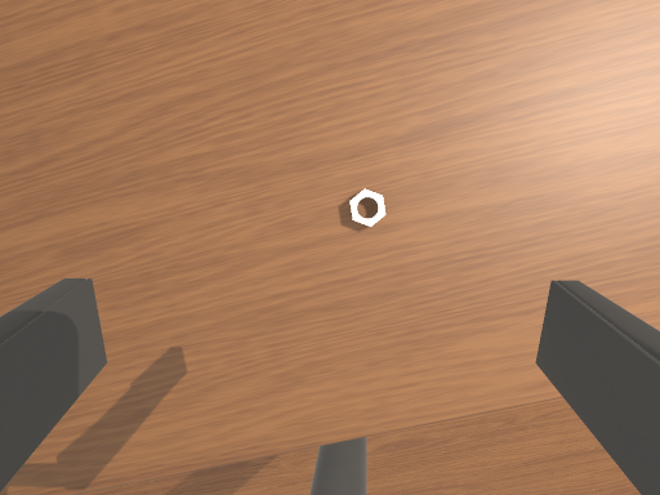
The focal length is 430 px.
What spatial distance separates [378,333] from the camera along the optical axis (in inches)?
13.88

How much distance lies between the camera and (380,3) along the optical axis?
0.332 m

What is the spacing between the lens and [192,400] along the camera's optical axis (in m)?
0.371

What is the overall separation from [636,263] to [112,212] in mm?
420

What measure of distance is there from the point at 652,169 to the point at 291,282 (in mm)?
289

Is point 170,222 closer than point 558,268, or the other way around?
point 558,268

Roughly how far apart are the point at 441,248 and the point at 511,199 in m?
0.065

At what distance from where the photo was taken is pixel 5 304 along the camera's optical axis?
1.240ft

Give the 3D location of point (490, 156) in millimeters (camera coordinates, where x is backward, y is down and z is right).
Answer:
(-334, -70, 124)

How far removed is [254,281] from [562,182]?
0.254 meters

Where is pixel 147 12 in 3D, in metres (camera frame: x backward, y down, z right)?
(-0.347, -0.189, -0.146)

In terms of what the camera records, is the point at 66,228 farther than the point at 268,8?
Yes

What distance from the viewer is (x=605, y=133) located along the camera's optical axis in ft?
1.069

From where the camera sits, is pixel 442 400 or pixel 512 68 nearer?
pixel 512 68

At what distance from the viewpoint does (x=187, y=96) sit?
350mm

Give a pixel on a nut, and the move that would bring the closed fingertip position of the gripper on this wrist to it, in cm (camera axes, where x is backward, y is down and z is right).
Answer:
(359, 199), offset (-23.2, -5.4, 2.4)

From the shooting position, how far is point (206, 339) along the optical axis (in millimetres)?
365

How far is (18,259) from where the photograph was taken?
0.374 metres
